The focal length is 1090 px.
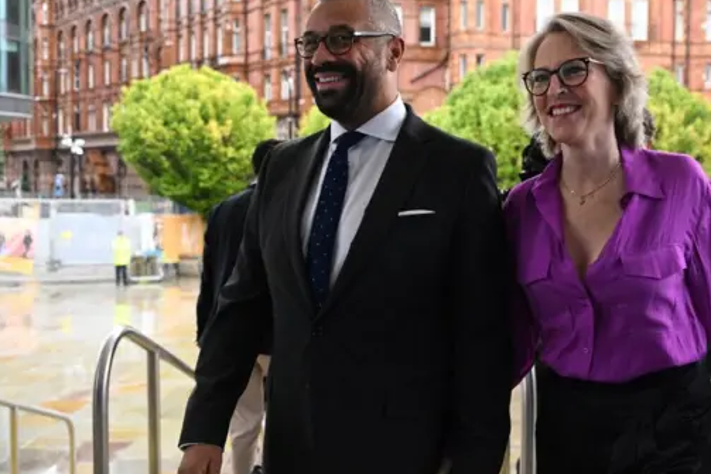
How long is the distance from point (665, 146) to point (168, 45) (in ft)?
132

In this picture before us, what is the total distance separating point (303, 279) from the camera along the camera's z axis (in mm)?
2466

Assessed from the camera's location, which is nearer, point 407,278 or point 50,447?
point 407,278

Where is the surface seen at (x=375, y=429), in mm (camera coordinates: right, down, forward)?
(44, 426, 2402)

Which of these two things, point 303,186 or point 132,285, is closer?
point 303,186

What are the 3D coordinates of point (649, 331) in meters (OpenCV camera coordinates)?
(0.65, 0.21, 2.39)

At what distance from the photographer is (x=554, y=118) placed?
255 cm

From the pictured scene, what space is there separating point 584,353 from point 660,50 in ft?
182

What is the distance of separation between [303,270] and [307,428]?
1.17ft

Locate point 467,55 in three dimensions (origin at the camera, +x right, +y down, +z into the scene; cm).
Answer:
(539, -873, 5269)

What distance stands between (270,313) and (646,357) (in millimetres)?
952

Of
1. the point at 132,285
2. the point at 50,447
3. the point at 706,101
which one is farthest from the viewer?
the point at 706,101

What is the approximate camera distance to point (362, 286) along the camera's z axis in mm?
2381

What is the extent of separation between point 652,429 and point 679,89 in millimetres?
44155

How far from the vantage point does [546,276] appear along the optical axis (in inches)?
97.7

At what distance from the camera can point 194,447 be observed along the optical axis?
2618 millimetres

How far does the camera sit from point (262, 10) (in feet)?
205

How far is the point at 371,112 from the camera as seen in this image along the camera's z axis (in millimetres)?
2506

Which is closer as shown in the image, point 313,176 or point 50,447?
point 313,176

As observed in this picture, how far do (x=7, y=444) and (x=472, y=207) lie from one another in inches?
384

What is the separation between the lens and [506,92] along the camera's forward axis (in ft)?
136

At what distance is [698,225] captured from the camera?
2.51m

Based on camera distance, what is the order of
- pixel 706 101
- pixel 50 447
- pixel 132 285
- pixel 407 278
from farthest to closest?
pixel 706 101 > pixel 132 285 > pixel 50 447 > pixel 407 278
